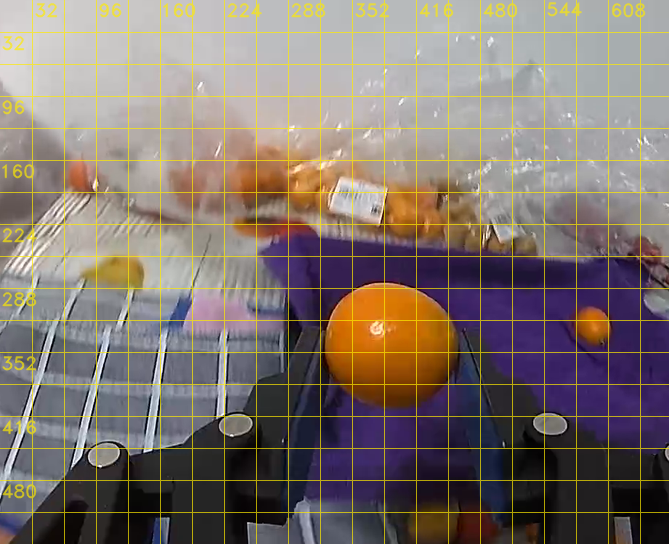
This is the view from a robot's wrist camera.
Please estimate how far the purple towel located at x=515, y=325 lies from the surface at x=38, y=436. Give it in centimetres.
36.4 cm.
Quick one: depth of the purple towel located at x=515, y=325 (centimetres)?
35.6 cm.
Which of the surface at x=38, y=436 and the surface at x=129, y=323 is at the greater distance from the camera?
The surface at x=129, y=323.
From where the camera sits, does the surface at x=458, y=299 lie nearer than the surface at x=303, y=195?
Yes.
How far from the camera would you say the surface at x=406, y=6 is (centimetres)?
42.5 cm.
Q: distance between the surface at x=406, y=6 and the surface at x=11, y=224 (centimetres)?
52.8 cm.
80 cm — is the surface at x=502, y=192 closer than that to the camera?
Yes.
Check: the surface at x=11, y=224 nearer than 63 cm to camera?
Yes.
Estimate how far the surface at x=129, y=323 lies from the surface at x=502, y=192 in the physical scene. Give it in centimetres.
37.4 cm.
